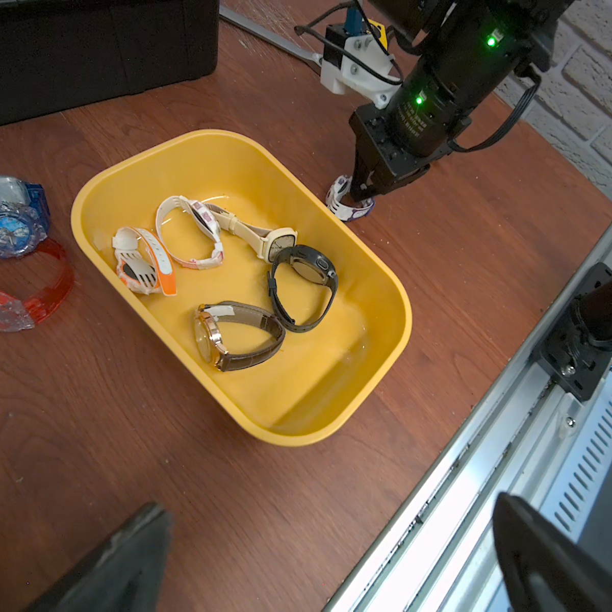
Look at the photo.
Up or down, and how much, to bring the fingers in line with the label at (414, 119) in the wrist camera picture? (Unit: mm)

92 mm up

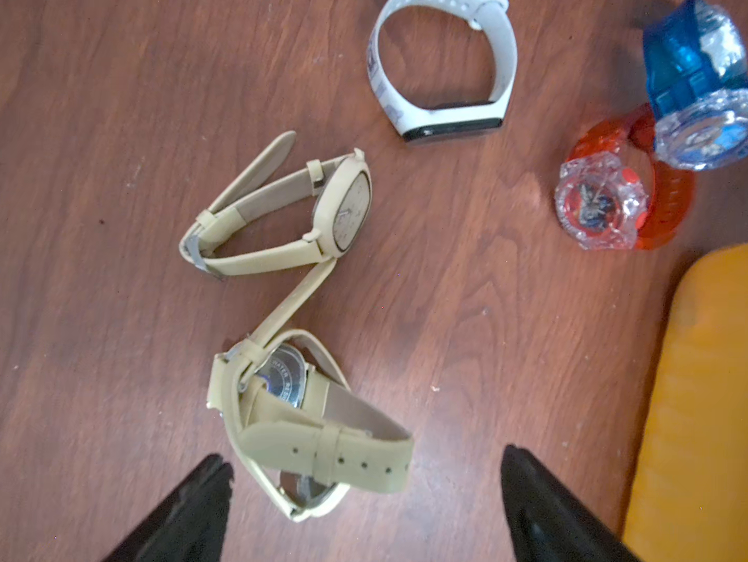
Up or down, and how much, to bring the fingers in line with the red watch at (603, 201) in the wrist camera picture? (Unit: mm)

40 mm up

